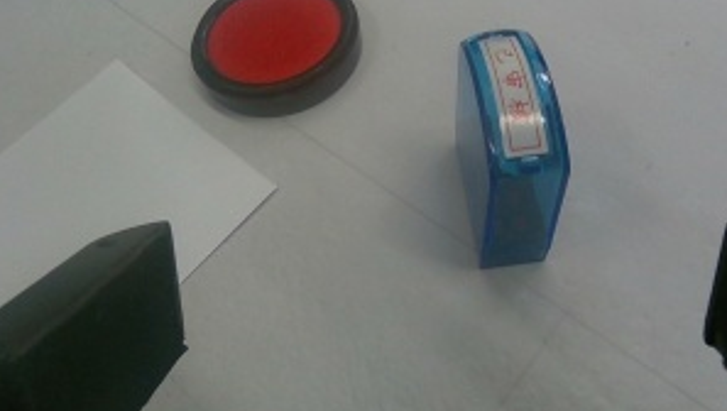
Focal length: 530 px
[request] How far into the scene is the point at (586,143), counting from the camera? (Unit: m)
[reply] ~0.184 metres
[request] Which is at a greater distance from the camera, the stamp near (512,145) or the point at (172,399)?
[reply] The point at (172,399)
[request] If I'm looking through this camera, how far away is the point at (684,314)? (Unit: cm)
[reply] ~15.1 centimetres
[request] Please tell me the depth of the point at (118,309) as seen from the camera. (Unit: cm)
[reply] ~7.5 centimetres
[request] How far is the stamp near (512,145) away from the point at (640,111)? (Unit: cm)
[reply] ~9.2 centimetres
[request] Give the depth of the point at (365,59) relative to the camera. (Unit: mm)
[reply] ~218 millimetres
